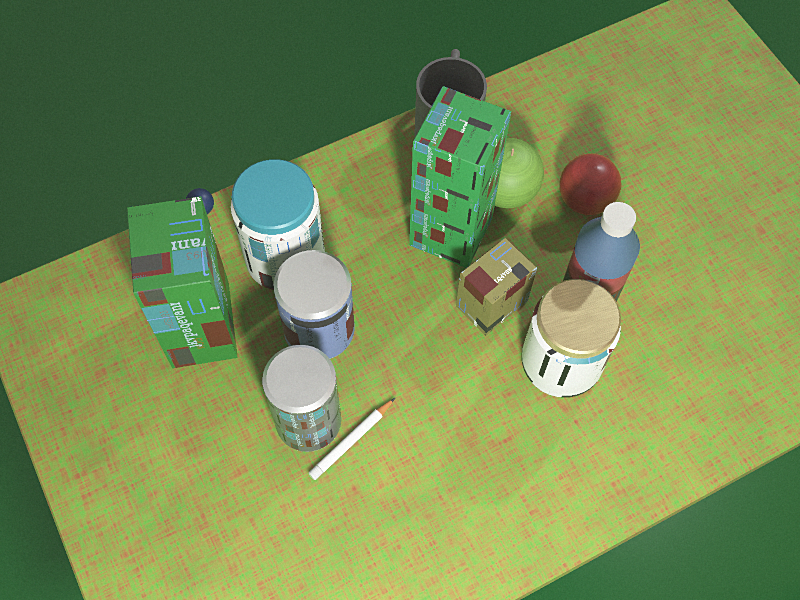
Could you tell me how far apart the pen at pixel column 349, row 441 and point column 138, row 322 really are? [inches] Number only. 10.3
Determine the distance from the box at pixel column 456, row 175 to point column 665, row 14. [inches] Number only. 18.7
Relative to the can at pixel column 303, row 397, how far back does point column 665, row 14 sit? [inches] Number only. 13.9
